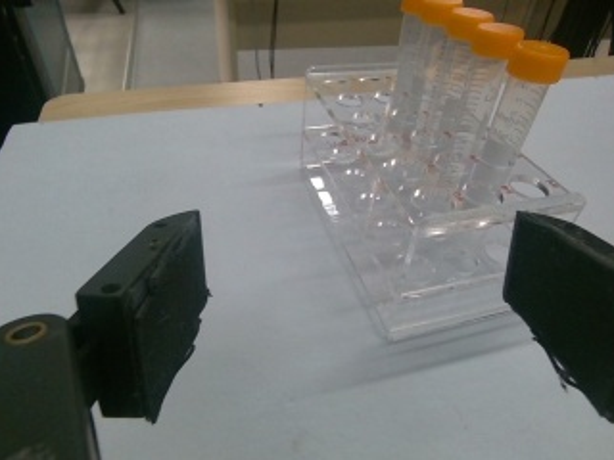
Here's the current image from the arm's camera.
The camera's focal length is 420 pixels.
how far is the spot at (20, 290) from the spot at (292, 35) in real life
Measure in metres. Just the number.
1.437
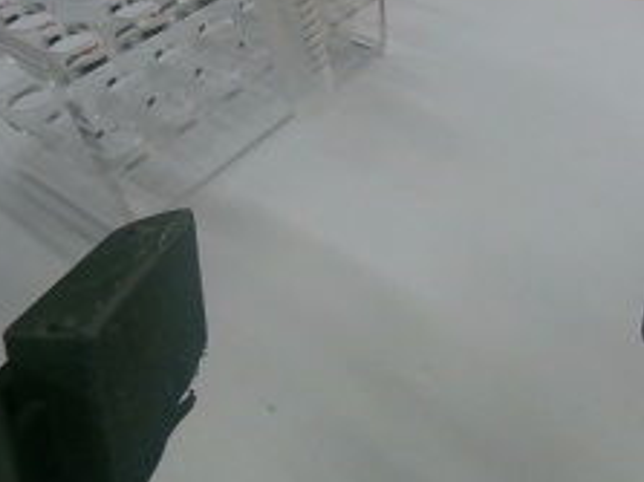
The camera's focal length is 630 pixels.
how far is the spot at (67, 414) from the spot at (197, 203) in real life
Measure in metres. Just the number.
0.176
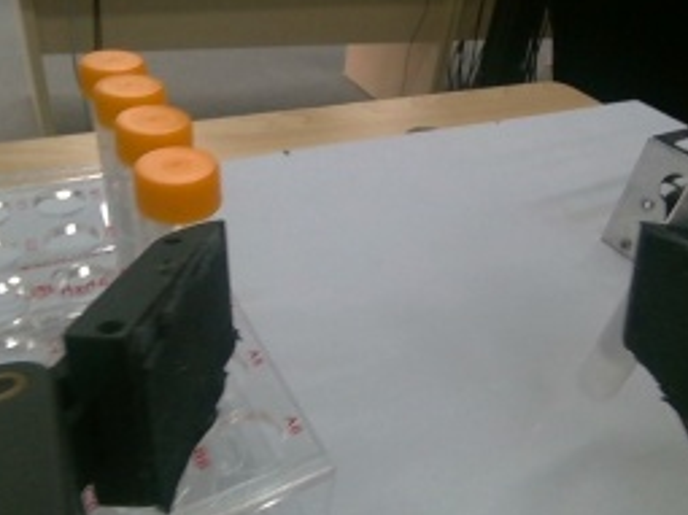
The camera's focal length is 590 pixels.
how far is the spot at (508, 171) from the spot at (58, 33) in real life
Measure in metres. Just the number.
1.256
